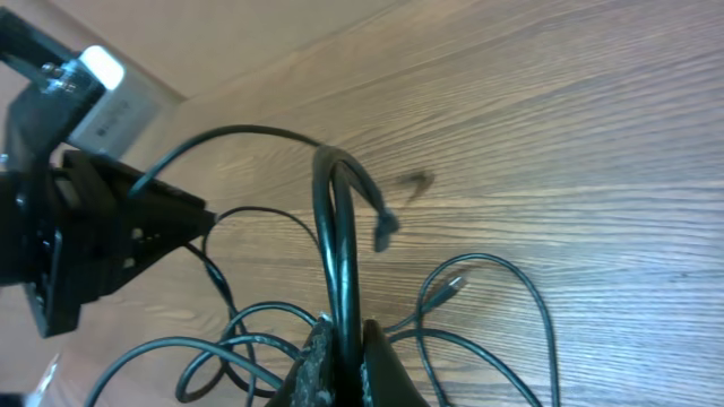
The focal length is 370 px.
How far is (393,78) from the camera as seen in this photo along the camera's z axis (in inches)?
21.17

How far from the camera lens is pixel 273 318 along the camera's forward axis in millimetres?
474

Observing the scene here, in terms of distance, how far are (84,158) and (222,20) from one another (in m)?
0.650

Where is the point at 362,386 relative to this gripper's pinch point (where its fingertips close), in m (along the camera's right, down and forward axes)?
(0.001, 0.002, -0.022)

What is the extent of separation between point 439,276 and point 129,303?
2.131 ft

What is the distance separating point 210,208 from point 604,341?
24.57 inches

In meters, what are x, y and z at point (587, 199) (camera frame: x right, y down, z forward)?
(0.199, -0.002, 0.316)

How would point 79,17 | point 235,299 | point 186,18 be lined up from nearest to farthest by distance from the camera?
point 235,299
point 186,18
point 79,17

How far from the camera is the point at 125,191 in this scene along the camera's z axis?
0.194m

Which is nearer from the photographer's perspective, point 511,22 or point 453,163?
point 453,163

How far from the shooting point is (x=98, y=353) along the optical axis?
0.702 metres

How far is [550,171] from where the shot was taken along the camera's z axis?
0.346 metres

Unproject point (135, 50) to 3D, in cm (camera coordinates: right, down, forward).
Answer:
(-53.8, -36.5, 87.4)

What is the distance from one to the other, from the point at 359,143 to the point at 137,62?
0.733 meters

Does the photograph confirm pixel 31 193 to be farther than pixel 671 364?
No

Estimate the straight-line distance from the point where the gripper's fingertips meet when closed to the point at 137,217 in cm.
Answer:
15.4

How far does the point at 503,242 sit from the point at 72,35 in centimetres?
102.7

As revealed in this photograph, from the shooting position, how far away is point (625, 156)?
31.3cm

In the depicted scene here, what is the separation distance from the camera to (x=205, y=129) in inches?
33.87

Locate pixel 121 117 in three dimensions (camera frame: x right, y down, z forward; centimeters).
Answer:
(-10.6, -3.8, 16.2)

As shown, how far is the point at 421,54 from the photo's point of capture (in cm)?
52.5

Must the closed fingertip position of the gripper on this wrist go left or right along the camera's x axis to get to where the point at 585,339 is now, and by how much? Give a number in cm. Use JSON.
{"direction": "right", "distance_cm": 17.2}

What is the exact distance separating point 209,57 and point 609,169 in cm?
82.8

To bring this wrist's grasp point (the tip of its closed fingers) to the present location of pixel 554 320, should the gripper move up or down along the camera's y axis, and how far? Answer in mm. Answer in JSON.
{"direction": "down", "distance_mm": 60}

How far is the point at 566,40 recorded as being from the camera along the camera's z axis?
0.396m

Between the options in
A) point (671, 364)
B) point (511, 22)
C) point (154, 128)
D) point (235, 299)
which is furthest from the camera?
point (154, 128)

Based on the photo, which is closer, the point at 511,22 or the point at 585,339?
the point at 585,339
